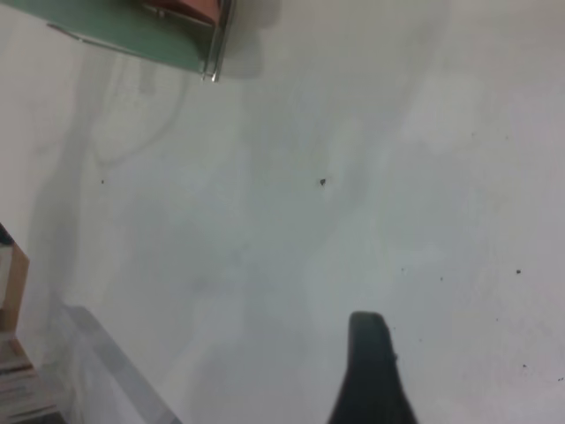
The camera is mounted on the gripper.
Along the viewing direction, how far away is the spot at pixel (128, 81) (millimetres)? Estimated at 512 millimetres.
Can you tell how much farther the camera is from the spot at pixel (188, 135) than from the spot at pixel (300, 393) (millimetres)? The spot at pixel (188, 135) sits 90 millimetres further back.
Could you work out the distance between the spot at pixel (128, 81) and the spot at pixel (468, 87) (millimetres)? I get 341 millimetres.
